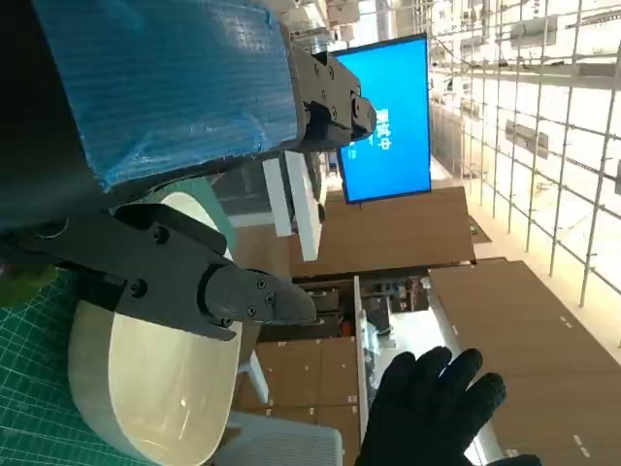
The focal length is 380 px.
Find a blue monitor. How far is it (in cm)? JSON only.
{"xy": [384, 165], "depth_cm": 148.2}
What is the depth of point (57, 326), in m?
0.26
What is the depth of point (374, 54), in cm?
127.0
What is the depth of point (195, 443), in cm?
36.7
